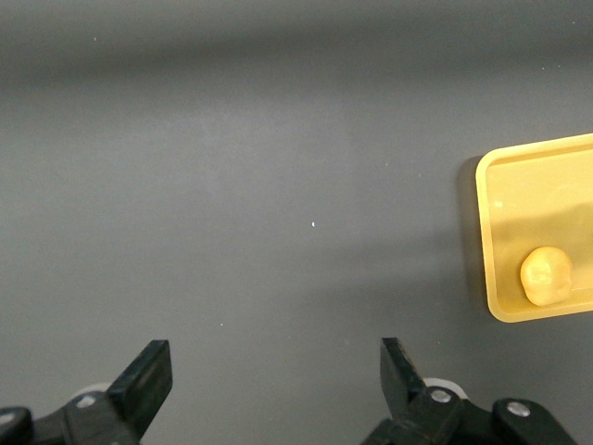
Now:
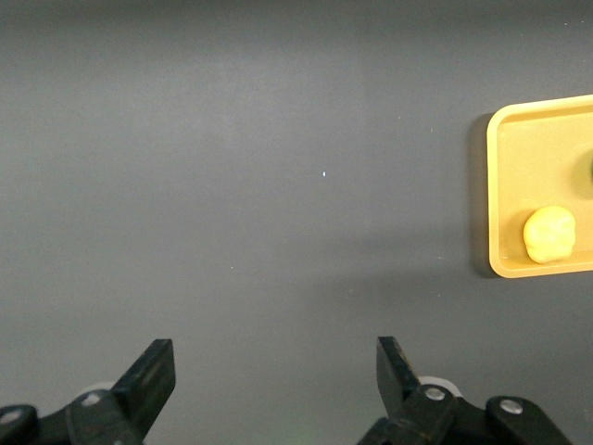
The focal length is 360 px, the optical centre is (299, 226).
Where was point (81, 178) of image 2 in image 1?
[61, 238]
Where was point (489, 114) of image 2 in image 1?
[477, 157]
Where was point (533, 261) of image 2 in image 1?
[531, 304]
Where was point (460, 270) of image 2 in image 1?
[457, 315]
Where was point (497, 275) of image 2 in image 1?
[495, 319]
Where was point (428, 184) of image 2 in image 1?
[420, 230]
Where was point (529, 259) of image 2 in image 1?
[528, 301]
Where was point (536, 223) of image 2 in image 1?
[532, 265]
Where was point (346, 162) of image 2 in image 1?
[335, 211]
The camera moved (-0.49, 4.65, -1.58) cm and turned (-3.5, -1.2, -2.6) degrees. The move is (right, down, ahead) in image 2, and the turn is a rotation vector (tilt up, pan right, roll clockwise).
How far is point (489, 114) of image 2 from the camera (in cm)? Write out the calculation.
In image 1: (477, 157)
Lens distortion: small
Corrected for the turn = (477, 157) rotated by (3.5, 1.2, 2.6) degrees = (492, 142)
Disparity in y = 142 − 114 = 28 px
Pixels from centre = 142 − 226 = -84 px
Depth = (focal length × move down − pixels from centre × move ahead) ÷ disparity = (360 × 4.65 − (-84) × (-1.58)) ÷ 28 = (1674 − 132.72) ÷ 28 = 1541.28 ÷ 28 = 55.0 cm
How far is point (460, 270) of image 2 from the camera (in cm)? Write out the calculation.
In image 1: (457, 315)
Lens distortion: small
Corrected for the turn = (457, 315) rotated by (3.5, 1.2, 2.6) degrees = (460, 300)
Disparity in y = 300 − 270 = 30 px
Pixels from centre = 300 − 226 = 74 px
Depth = (focal length × move down − pixels from centre × move ahead) ÷ disparity = (360 × 4.65 − 74 × (-1.58)) ÷ 30 = (1674 − (-116.92)) ÷ 30 = 1790.92 ÷ 30 = 59.7 cm
